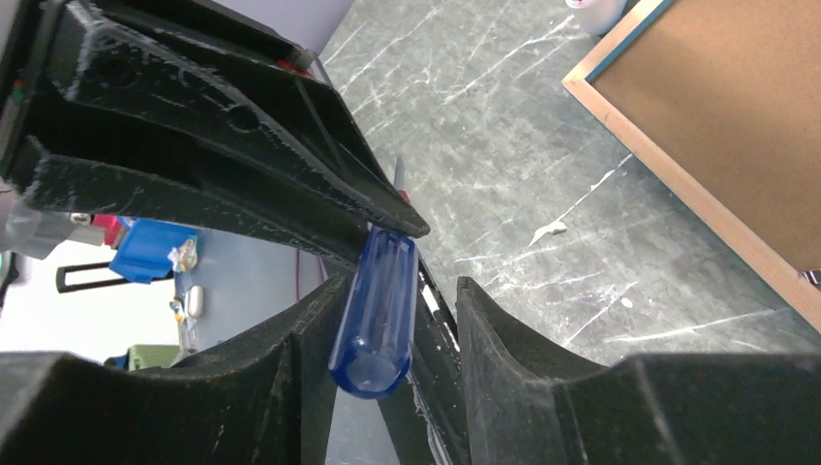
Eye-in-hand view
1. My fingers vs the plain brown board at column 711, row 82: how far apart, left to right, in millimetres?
Right 204mm
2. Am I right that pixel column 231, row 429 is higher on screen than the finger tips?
No
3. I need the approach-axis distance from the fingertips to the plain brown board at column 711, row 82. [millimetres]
177mm
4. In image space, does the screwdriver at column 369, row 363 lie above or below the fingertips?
Below
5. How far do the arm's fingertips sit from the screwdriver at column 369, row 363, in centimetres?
4.3cm
